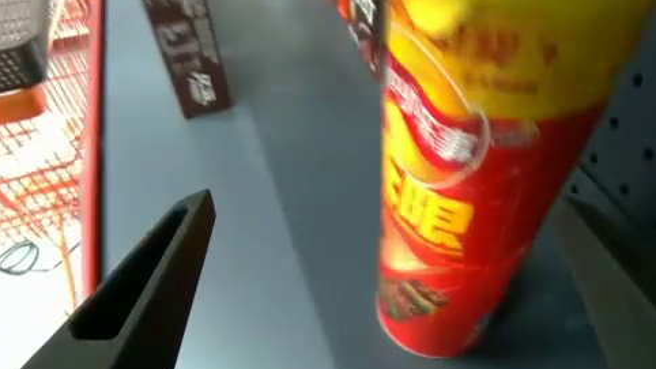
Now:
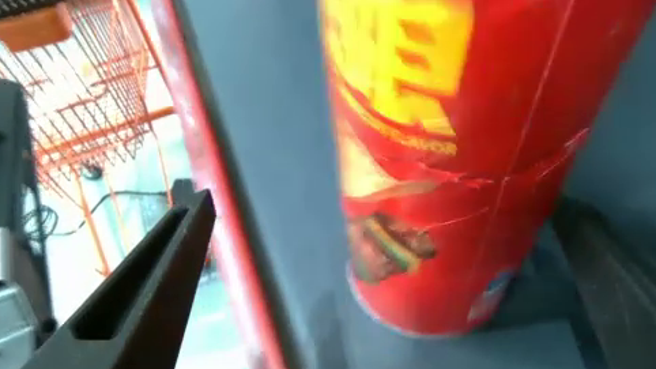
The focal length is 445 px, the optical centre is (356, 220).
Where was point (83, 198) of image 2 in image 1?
[64, 239]
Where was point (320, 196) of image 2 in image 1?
hidden
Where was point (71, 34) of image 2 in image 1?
[46, 110]
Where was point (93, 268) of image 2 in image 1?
[63, 308]
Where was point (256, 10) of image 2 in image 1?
[164, 149]
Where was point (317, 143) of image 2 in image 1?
hidden
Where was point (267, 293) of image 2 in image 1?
out of view
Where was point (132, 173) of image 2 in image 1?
hidden
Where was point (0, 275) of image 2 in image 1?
out of view
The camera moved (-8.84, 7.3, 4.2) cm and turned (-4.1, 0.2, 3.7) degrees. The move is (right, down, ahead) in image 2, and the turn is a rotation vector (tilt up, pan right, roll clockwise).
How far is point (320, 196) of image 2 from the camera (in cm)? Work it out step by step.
In image 1: hidden, so can't triangulate
Depth ≈ 22.0 cm
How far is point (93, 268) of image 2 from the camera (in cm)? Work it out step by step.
In image 1: (63, 308)
Lens distortion: small
With the camera's turn undone = (63, 308) rotated by (4.1, -0.2, -3.7) degrees = (70, 294)
Parallax in y = 294 - 268 = 26 px
Pixels from centre = 294 - 220 = 74 px
Depth = (focal length * move down - pixels from centre * move ahead) / parallax = (445 * 7.3 - 74 * 4.2) / 26 = (3248.5 - 310.8) / 26 = 2937.7 / 26 = 113.0 cm
